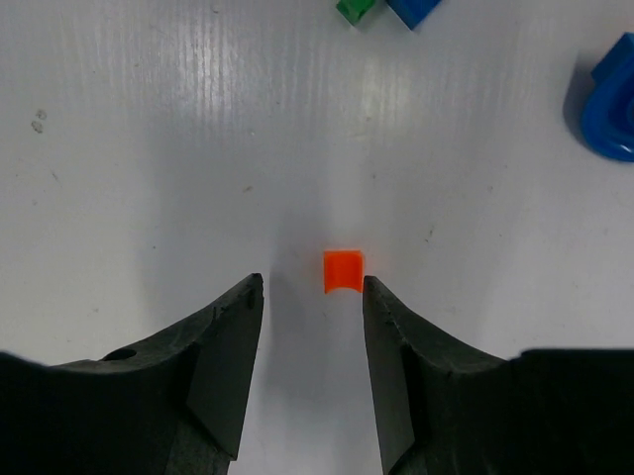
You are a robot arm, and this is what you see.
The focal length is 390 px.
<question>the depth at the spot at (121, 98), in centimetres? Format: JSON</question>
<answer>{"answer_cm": 14.7}</answer>
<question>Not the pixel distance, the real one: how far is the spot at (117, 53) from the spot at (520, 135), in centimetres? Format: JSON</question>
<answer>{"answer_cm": 15.7}</answer>
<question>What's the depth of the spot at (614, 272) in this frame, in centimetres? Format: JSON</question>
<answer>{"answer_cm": 17.0}</answer>
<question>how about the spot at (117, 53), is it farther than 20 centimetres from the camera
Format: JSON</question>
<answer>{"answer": false}</answer>
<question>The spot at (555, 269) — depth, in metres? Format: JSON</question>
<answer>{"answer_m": 0.169}</answer>
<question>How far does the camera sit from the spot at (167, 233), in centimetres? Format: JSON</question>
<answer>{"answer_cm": 16.1}</answer>
